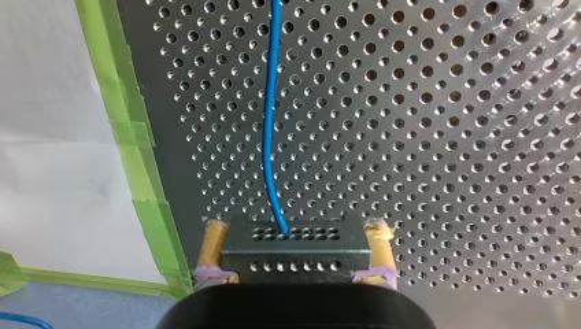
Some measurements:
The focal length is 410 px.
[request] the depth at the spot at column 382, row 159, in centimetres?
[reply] 34.8
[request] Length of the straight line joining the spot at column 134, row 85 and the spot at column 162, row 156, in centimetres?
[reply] 7.3
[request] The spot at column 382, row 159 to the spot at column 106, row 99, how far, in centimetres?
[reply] 25.7
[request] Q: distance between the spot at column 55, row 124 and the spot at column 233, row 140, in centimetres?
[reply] 19.1
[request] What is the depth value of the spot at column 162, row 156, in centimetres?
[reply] 40.5
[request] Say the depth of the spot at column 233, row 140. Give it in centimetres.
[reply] 37.4
